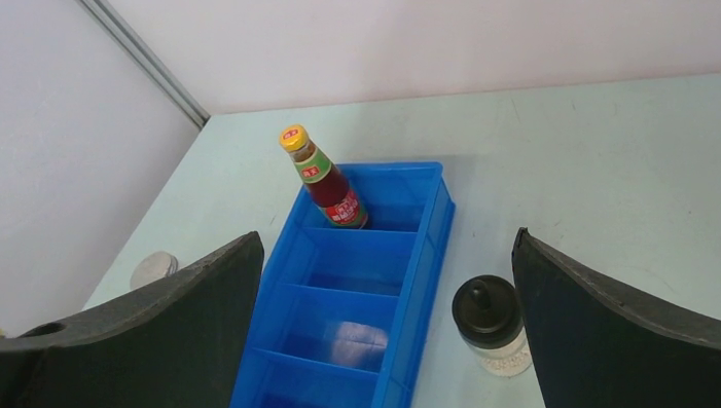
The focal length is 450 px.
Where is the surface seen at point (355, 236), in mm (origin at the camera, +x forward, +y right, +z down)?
(572, -6, 42)

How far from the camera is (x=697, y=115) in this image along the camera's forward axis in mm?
528

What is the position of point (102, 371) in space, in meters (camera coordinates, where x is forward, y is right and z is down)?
(0.068, -0.038, 0.025)

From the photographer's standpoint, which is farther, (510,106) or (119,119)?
(119,119)

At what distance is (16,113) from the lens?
75.7 cm

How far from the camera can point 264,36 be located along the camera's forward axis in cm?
78.3

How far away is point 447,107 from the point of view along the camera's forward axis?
0.724m

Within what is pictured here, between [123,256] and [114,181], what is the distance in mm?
164

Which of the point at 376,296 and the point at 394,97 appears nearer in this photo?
the point at 376,296

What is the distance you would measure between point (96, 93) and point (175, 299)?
925mm

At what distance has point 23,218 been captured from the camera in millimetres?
774

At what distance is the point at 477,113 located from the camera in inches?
27.05

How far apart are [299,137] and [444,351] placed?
0.948ft

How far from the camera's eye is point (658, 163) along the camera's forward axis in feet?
1.682

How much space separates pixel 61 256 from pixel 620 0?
978 millimetres

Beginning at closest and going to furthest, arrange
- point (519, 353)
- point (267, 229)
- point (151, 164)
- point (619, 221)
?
point (519, 353)
point (619, 221)
point (267, 229)
point (151, 164)

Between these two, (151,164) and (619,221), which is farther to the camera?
(151,164)

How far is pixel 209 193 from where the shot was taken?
0.844 meters

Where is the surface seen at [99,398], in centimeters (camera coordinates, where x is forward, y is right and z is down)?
(6.8, -3.8, 2.9)

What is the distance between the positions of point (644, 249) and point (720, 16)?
1.019ft

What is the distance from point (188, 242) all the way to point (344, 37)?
0.437 m

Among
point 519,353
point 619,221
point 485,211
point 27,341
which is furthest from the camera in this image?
point 485,211

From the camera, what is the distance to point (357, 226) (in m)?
0.608
